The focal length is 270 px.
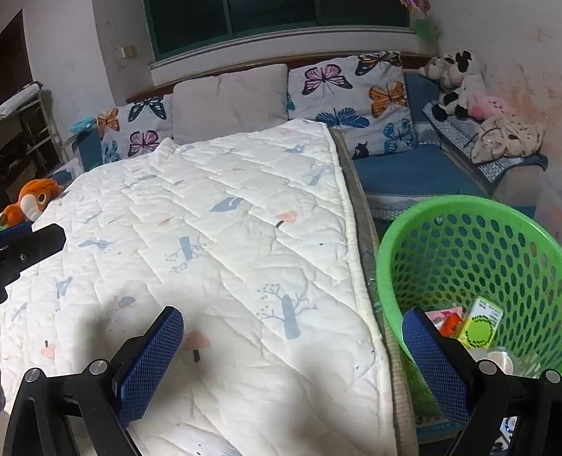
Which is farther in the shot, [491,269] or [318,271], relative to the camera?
[491,269]

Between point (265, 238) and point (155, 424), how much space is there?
223 millimetres

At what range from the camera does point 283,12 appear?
1.554 metres

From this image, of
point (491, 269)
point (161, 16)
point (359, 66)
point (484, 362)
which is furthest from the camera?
point (161, 16)

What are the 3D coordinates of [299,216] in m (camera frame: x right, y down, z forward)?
(0.022, -0.014, 0.329)

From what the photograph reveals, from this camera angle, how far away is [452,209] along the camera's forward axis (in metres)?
0.297

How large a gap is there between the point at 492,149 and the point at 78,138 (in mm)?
2215

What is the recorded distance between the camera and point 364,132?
43.21 inches

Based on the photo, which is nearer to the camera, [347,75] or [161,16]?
[347,75]

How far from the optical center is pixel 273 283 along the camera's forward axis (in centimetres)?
25.2

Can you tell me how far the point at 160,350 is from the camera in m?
0.087

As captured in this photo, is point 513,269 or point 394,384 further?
point 513,269

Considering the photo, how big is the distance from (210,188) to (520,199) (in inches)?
37.62

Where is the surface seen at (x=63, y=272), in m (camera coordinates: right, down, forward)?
(-0.345, 0.068, 0.325)

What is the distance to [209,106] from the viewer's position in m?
1.149

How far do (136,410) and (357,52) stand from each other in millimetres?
2064

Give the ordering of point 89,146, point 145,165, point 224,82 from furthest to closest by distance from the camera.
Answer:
1. point 89,146
2. point 224,82
3. point 145,165

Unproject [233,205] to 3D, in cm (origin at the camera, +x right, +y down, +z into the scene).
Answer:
(-6.6, -3.1, 37.5)

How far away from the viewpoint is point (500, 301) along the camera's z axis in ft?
1.000

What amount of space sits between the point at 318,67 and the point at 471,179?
798mm

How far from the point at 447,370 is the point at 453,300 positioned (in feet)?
1.326

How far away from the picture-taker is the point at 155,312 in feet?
0.812

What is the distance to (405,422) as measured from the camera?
0.140 metres
